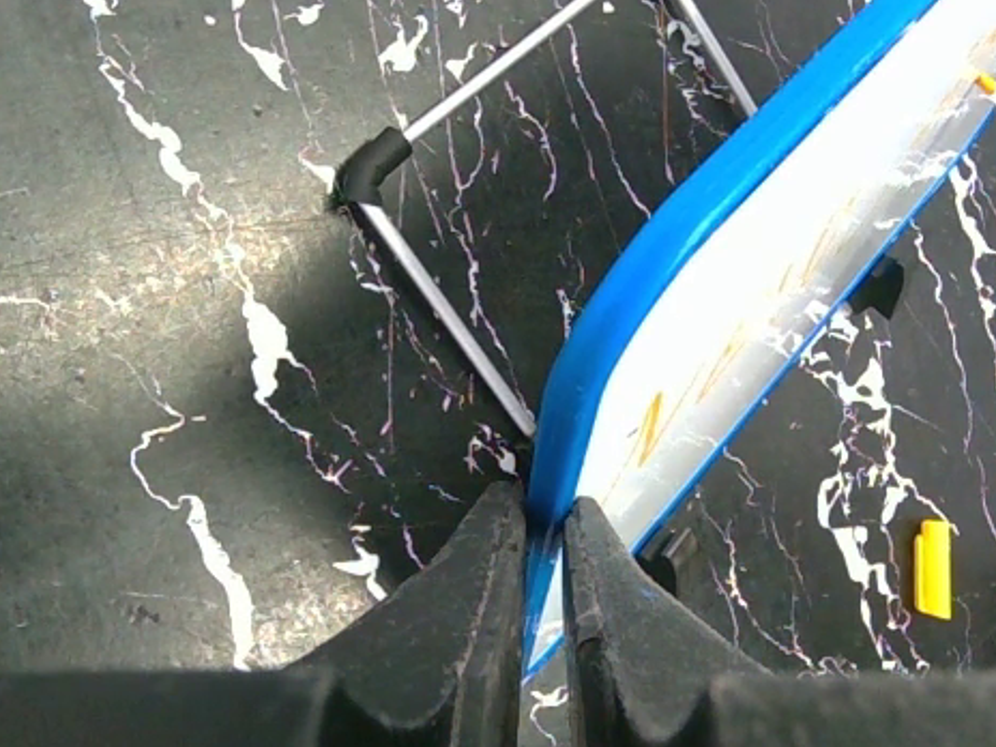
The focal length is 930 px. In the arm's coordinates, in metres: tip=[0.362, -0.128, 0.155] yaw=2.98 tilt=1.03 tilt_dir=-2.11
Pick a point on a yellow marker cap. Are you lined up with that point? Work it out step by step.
Yellow marker cap: at (936, 531)
Where the gripper would land if lowered vertically: (297, 474)
Offset right in the image: about 0.274 m
Offset up in the image: about -0.030 m
Image right, in the arm's axes = (cos(yaw), sin(yaw)) = (cos(2.98), sin(2.98)) = (-0.987, 0.161)
Image up, in the arm's axes = (-sin(yaw), cos(yaw)) = (-0.161, -0.987)
Move = offset right * image right + offset up * image up = 0.274 * (-0.987, 0.161) + (-0.030) * (-0.161, -0.987) = (-0.266, 0.074) m
Target = tip + move = (0.362, -0.128) + (-0.266, 0.074) = (0.096, -0.054) m
Distance to move = sqrt((-0.266)^2 + 0.074^2) = 0.276 m
Lined up (within 0.02 m)? 0.276 >= 0.02, so no
